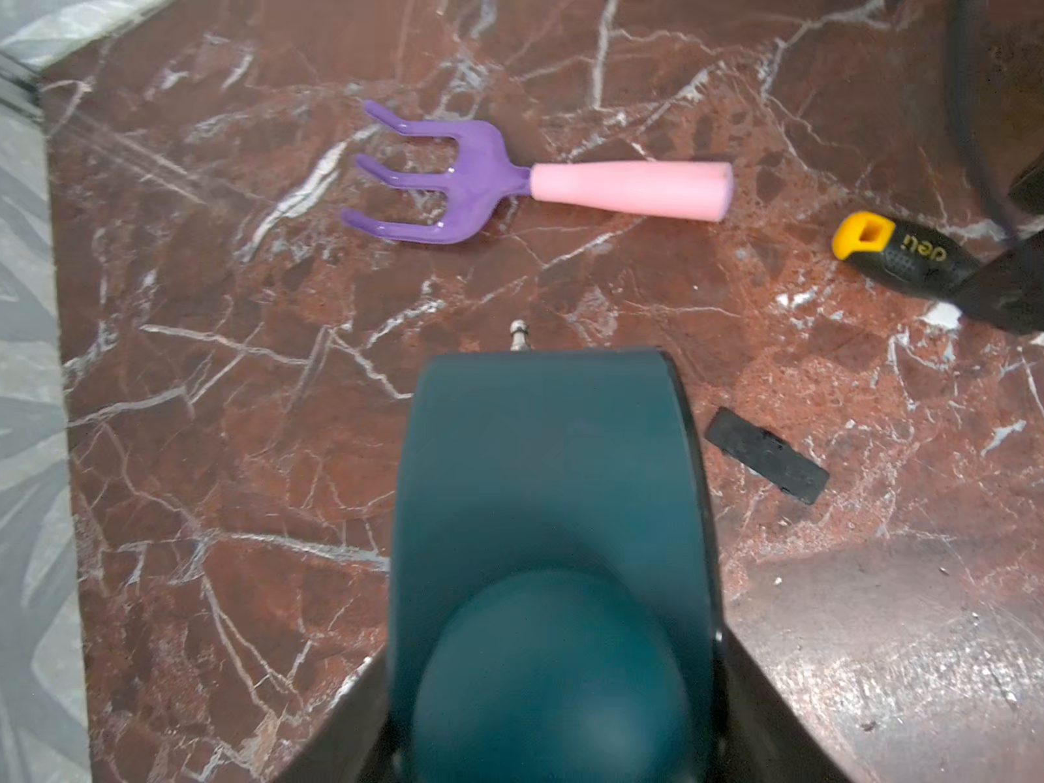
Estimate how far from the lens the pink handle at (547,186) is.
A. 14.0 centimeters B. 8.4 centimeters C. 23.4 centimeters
C
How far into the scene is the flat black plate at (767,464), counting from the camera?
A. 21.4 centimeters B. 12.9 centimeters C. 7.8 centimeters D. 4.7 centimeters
A
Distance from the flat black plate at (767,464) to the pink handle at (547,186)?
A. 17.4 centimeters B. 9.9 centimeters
A
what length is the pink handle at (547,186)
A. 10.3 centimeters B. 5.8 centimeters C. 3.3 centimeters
A
